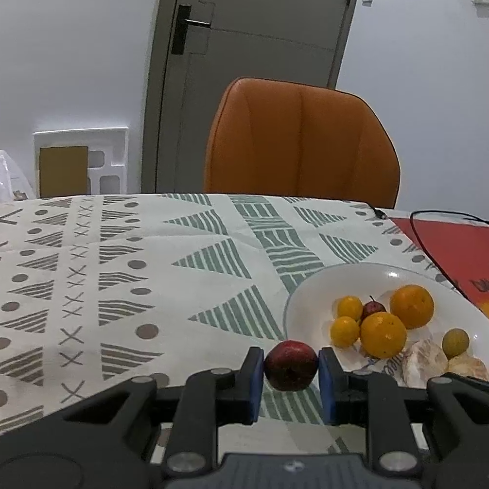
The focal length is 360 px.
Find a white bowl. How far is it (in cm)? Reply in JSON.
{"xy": [308, 315], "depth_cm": 28.9}
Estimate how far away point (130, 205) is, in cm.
42.8
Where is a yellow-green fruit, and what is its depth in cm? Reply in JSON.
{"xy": [457, 339], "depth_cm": 29.8}
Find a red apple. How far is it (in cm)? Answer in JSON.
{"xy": [292, 361], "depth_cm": 13.4}
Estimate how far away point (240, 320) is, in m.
0.301
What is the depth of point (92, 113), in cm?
130.4
